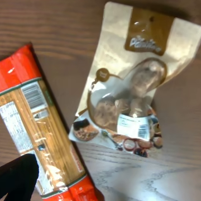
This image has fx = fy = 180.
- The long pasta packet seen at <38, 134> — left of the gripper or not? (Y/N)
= Y.
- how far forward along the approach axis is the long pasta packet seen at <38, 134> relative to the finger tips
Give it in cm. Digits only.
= 16.6
